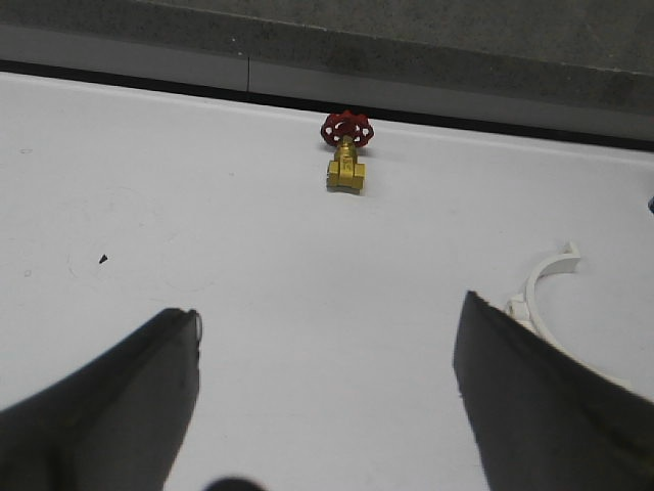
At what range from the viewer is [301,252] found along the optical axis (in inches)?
16.51

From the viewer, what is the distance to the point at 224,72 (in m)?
0.53

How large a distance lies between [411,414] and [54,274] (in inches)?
10.81

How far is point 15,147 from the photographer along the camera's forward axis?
0.46 m

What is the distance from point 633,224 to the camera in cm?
49.8

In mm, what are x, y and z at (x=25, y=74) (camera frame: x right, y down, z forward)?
(-320, -157, 534)

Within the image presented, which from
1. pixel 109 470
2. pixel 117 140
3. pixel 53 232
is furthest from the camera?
pixel 117 140

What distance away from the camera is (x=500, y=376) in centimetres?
9.7

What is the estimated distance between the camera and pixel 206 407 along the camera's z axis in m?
0.32

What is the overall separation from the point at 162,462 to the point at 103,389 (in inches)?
1.07

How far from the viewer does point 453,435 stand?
0.33 metres

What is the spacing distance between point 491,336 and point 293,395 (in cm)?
25.6

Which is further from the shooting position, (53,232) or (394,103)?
(394,103)

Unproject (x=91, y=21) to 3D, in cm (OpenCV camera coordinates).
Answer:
(-22.8, -19.3, 48.7)

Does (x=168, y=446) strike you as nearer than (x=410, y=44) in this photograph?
Yes

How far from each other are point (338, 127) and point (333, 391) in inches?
10.10

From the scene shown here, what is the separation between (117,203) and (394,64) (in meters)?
0.30

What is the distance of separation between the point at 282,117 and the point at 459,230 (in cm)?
22.4

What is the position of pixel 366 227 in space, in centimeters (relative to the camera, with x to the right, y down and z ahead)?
(3.4, 0.4, 44.8)

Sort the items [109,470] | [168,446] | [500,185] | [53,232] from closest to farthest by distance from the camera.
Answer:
1. [109,470]
2. [168,446]
3. [53,232]
4. [500,185]

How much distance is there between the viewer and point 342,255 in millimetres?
424

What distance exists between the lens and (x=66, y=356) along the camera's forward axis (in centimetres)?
33.2

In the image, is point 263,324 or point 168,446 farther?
point 263,324
